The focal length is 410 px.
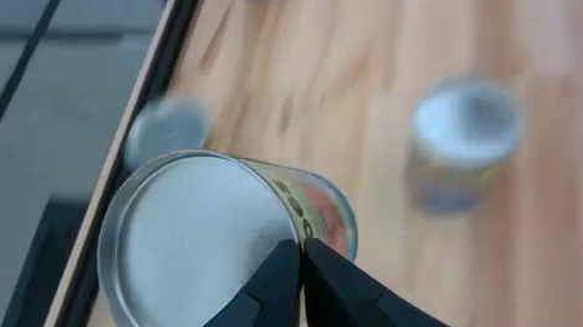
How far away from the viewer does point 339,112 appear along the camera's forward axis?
414 millimetres

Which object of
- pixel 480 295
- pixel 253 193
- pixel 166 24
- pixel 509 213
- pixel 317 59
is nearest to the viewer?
pixel 253 193

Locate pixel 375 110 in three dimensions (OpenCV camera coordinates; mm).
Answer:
(81, -51, 407)

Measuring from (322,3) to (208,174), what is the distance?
0.410m

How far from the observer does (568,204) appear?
13.30 inches

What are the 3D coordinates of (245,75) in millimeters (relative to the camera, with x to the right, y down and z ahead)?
(-53, -97, 456)

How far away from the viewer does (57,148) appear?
5.109ft

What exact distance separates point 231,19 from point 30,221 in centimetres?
134.5

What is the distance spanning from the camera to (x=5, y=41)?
6.261ft

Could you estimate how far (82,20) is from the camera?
1870mm

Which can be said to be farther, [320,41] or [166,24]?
[166,24]

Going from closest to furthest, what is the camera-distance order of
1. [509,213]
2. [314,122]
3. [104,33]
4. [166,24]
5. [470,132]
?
[470,132] < [509,213] < [314,122] < [166,24] < [104,33]

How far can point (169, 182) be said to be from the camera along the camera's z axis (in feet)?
0.422

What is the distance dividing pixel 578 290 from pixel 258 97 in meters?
0.324

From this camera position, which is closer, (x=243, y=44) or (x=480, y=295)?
(x=480, y=295)

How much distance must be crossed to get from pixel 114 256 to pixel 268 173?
0.198 ft

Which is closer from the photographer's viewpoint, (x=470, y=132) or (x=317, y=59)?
(x=470, y=132)

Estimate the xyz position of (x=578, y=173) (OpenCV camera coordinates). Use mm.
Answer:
(235, 9, 348)

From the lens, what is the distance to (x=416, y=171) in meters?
0.311

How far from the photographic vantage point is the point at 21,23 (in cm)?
195.0

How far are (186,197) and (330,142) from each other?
0.283 m

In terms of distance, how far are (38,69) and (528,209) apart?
6.637ft

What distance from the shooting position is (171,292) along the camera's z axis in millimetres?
126
